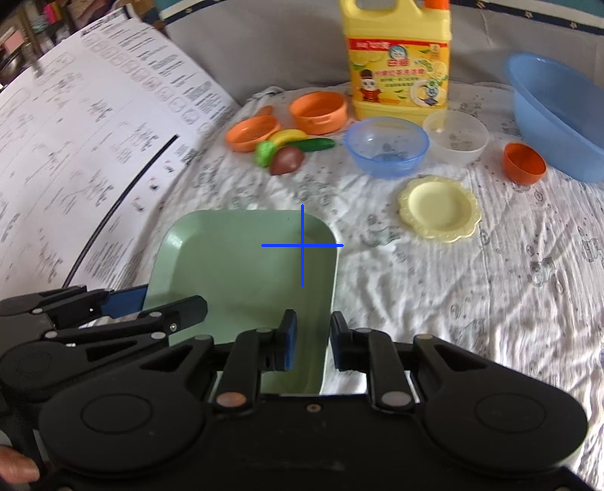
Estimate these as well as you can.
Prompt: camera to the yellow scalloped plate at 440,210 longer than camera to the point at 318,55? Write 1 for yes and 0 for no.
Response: 0

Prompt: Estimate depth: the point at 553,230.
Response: ~24.7 cm

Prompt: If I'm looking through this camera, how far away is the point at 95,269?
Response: ~34.4 cm

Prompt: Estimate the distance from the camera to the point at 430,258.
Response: ~26.8 cm

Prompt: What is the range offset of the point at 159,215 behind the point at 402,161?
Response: ~14.1 cm

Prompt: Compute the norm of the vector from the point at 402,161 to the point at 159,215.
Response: ~39.3 cm

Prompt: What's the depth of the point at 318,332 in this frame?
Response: ~15.1 cm

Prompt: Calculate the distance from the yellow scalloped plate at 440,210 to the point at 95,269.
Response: ~49.7 cm

